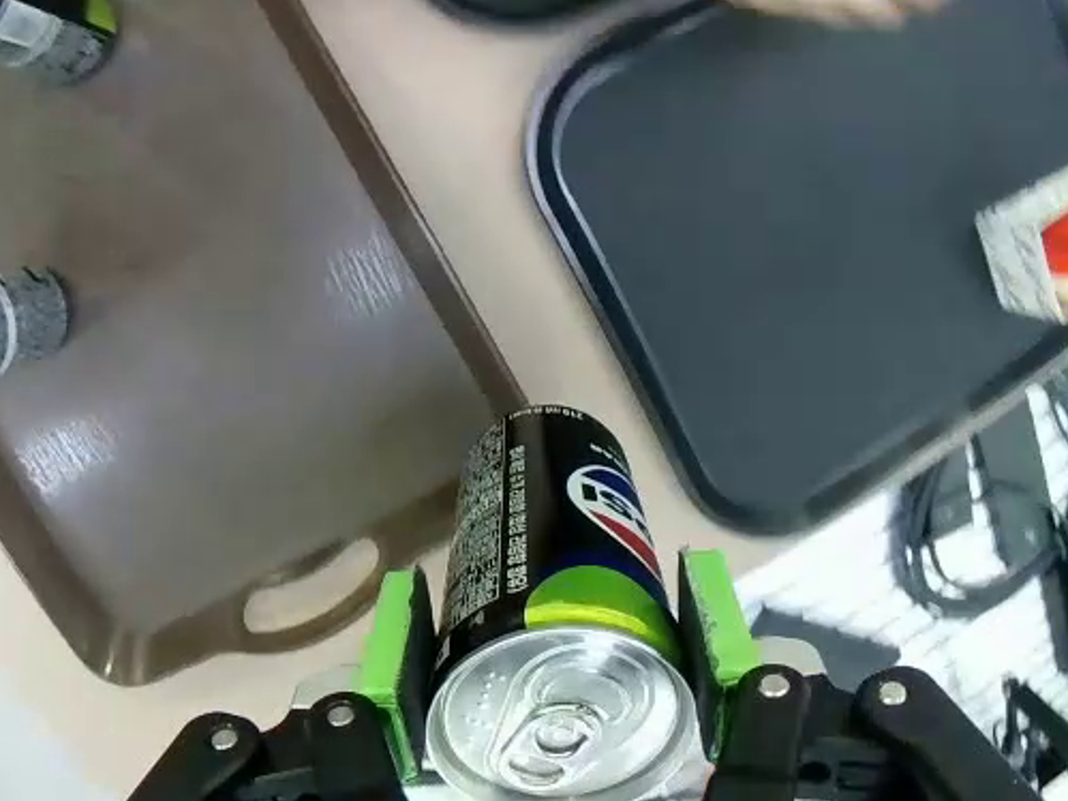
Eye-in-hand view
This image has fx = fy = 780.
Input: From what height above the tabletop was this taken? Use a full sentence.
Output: The camera is 14.2 in above the tabletop.
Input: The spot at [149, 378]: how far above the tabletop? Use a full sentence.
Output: Relative to the tabletop, the height of the spot at [149, 378] is 0.0 in.
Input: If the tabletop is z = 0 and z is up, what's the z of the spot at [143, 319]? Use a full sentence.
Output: The spot at [143, 319] is 0.0 in above the tabletop.
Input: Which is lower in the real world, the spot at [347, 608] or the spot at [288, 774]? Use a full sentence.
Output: Of the spot at [347, 608] and the spot at [288, 774], the spot at [347, 608] is lower.
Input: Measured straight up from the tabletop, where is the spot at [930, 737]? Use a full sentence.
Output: Relative to the tabletop, the height of the spot at [930, 737] is 11.2 in.
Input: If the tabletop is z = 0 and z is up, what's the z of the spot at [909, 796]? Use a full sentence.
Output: Measured up from the tabletop, the spot at [909, 796] is at 11.3 in.
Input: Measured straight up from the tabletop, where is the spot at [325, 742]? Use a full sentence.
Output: Relative to the tabletop, the height of the spot at [325, 742] is 10.6 in.
